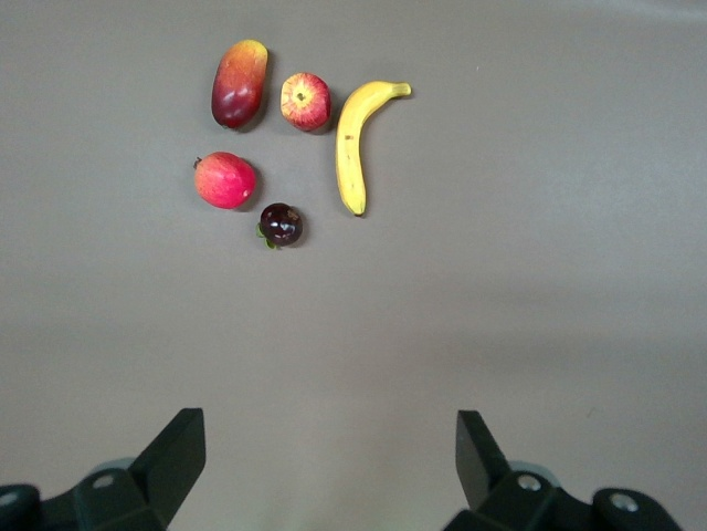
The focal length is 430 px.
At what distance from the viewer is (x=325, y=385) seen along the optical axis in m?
0.658

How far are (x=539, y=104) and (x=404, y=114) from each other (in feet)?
0.618

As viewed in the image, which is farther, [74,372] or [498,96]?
[74,372]

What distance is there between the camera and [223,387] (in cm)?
67.0

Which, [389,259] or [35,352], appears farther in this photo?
[35,352]

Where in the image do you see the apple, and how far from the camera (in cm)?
[306,101], 55.7 cm

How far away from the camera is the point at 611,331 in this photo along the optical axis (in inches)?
24.38

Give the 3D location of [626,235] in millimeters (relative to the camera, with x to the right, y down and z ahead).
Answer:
(384, -50, 604)

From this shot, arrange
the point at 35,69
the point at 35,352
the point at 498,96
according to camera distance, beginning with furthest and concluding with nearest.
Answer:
the point at 35,352 → the point at 35,69 → the point at 498,96

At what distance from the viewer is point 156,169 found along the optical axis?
0.641 metres

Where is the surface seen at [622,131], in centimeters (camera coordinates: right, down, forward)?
(37.0, -19.4, 59.1)

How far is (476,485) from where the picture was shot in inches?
4.93

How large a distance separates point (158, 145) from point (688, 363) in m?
0.844

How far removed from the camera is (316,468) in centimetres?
67.3

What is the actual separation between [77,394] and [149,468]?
71.2cm

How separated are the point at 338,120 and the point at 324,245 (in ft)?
0.597

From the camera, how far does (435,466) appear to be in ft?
2.165

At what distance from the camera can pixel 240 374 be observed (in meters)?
0.666

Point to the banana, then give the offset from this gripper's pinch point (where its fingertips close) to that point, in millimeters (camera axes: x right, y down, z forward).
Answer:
(357,139), offset (11, -241, 424)
